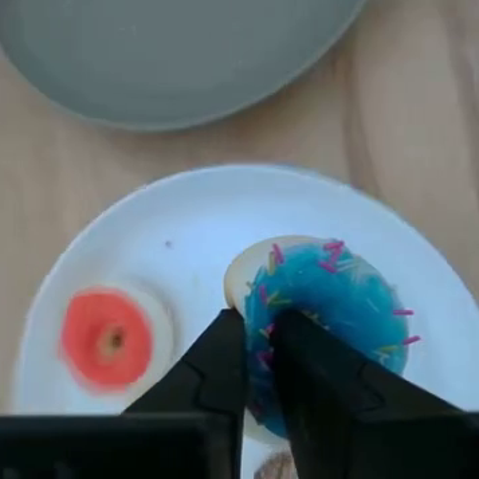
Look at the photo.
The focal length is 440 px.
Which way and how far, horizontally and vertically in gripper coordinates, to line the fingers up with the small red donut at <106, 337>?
left: 5.7 centimetres and down: 4.7 centimetres

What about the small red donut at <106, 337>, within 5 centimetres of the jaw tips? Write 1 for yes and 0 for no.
0

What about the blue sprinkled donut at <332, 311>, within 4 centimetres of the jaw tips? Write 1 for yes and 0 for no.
1

